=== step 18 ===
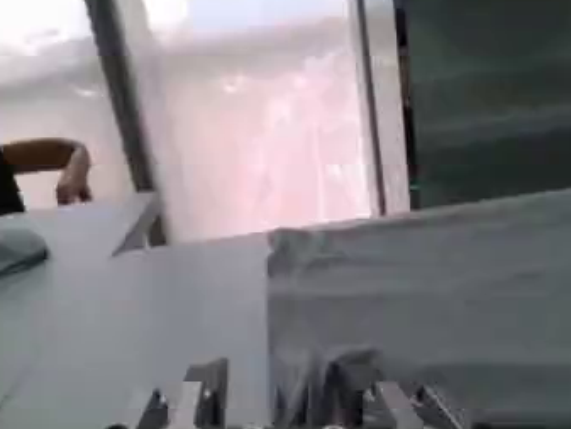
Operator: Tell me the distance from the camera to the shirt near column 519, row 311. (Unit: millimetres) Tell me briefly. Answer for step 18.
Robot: Around 339 mm.
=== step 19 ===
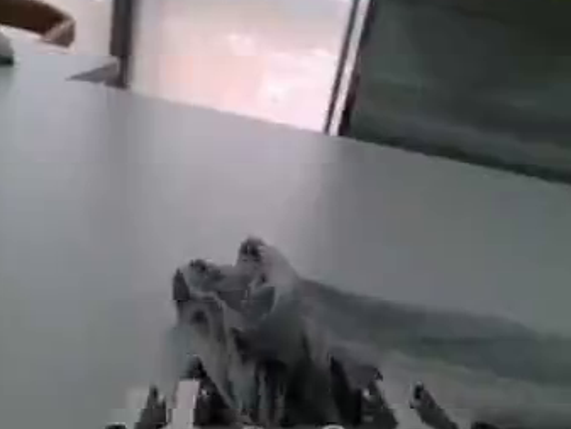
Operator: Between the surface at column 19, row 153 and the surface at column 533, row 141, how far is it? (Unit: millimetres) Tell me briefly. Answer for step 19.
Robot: Approximately 1046 mm.
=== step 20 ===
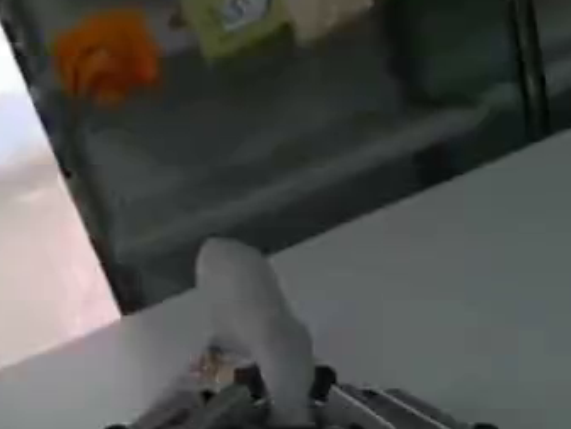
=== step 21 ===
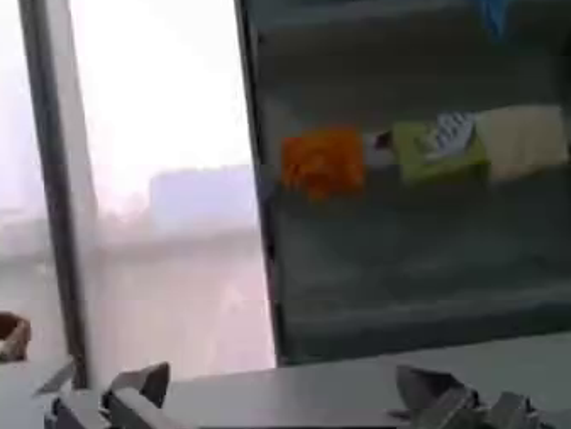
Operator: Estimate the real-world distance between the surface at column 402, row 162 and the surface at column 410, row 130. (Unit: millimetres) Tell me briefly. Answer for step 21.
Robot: 78 mm or so.
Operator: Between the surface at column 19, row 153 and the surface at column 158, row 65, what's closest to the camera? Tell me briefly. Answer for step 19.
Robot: Should be the surface at column 19, row 153.
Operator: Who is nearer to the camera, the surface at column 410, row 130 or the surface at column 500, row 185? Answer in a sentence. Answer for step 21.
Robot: Pretty sure it's the surface at column 410, row 130.
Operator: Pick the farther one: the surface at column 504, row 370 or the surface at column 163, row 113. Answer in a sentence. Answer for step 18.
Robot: The surface at column 163, row 113 is further away.
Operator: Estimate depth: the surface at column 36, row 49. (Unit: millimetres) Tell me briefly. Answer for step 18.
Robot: 1591 mm or so.
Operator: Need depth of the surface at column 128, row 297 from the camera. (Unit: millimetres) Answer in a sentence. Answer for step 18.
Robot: I'd say 446 mm.
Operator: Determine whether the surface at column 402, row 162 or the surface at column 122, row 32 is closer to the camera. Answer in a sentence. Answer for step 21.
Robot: The nearer one is the surface at column 402, row 162.
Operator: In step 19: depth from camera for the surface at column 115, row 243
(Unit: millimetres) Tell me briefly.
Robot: 307 mm, roughly.
